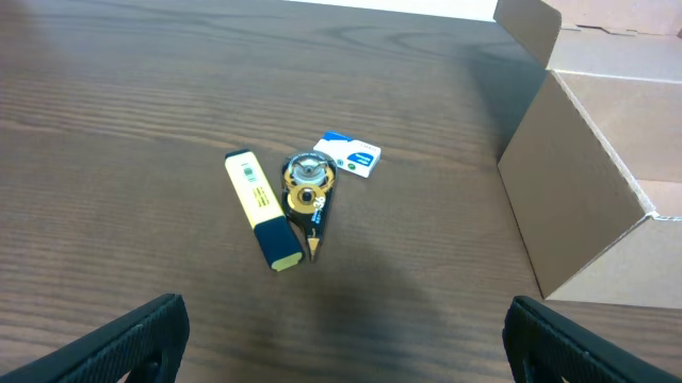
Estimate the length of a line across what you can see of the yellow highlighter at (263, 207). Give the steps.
Real size ~ 2.4 cm
Edge pixels: (247, 216), (277, 201)
Size in the image = sqrt((277 - 247)**2 + (216 - 201)**2) = 34 px
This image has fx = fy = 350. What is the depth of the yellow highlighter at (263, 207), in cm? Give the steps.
Distance from the camera = focal length * real size / size in the image = 350 * 2.4 / 34 = 24.7 cm
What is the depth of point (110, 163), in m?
0.291
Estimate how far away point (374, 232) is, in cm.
26.6
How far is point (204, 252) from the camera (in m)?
0.243
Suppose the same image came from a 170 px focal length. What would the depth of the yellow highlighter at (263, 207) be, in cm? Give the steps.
Distance from the camera = focal length * real size / size in the image = 170 * 2.4 / 34 = 12.0 cm
